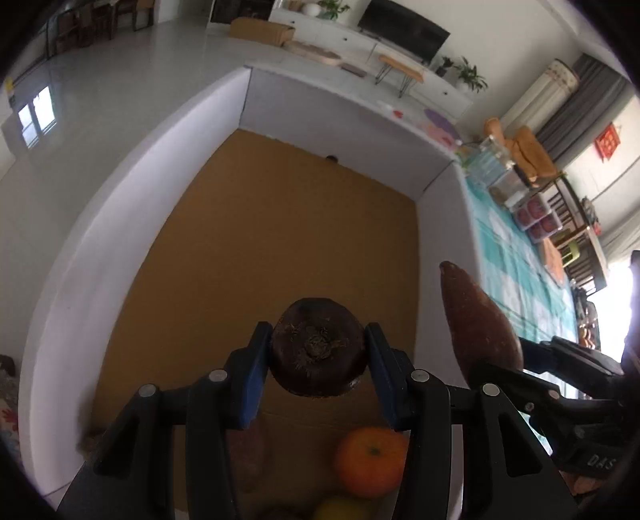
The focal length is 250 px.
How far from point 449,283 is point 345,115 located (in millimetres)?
247

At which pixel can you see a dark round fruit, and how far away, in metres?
(318, 348), 0.087 metres

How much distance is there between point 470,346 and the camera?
86mm

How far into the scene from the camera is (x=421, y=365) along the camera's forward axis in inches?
8.77

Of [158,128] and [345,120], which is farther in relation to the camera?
[345,120]

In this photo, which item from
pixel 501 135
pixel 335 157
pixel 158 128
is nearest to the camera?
pixel 158 128

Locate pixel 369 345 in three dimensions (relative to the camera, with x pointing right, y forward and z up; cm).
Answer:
(2.1, 9.5, -3.3)

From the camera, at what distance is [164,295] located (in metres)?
0.181

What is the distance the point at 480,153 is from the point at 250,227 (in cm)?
51.0

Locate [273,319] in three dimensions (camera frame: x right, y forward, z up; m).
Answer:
(-0.037, 0.208, -0.047)

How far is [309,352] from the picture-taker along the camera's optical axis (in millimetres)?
86

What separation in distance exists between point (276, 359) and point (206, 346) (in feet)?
0.392

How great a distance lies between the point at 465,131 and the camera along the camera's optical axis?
86.00 inches

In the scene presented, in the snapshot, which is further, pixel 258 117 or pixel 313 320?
pixel 258 117

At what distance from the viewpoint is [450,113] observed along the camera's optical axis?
79.73 inches

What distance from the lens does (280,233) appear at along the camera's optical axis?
245 millimetres

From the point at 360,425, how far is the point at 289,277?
0.155 metres

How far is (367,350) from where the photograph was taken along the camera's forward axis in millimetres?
95
